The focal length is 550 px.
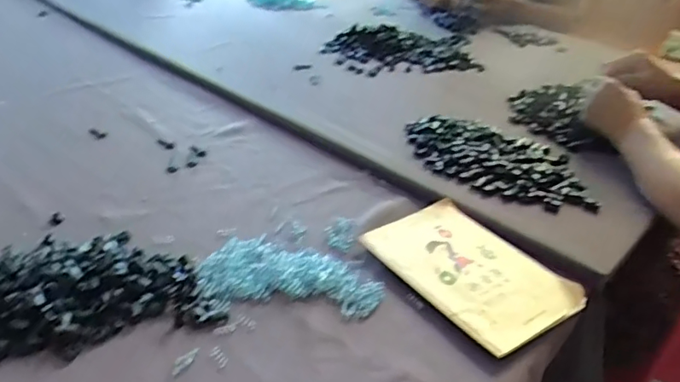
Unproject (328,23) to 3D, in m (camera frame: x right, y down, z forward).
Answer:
(-0.028, -0.420, 1.384)

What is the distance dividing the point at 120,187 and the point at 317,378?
39.7cm

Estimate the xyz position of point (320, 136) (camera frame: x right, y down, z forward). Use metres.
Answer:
(-0.031, -0.084, 0.859)

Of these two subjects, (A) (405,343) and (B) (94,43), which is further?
(B) (94,43)

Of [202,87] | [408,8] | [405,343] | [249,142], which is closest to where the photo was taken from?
[405,343]

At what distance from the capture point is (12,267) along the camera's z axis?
540 mm

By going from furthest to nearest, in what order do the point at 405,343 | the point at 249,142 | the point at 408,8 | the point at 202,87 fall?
the point at 408,8
the point at 202,87
the point at 249,142
the point at 405,343

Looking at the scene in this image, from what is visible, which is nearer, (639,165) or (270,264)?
(270,264)

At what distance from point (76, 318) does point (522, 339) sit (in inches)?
16.62

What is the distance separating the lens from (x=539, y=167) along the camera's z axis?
2.618 feet

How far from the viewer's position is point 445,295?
578mm

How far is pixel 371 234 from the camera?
0.656m

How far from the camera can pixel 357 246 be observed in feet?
2.110

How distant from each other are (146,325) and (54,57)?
84.4cm

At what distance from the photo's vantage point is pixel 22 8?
142.6 centimetres

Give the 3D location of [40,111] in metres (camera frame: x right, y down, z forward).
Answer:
(-0.513, -0.137, 0.939)

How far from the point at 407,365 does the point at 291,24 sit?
1.098 meters

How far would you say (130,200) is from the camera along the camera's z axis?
2.298 feet

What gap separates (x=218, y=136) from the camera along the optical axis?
877 mm

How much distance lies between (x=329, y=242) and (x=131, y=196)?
10.52 inches

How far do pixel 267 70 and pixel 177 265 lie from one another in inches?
22.65

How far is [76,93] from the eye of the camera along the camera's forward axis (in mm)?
1003

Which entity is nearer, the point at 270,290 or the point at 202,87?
the point at 270,290
